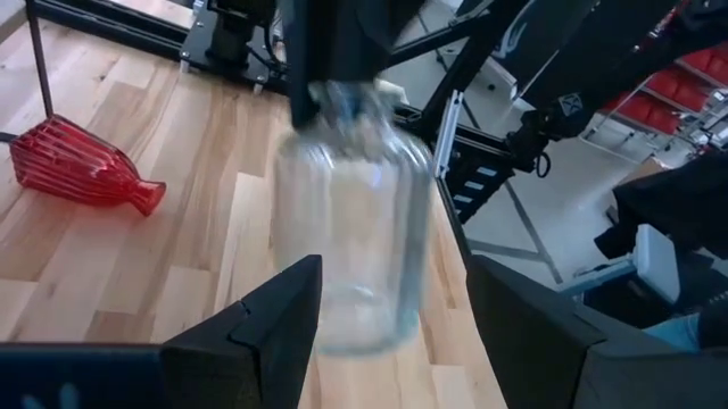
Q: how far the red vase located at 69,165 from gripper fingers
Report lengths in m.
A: 0.345 m.
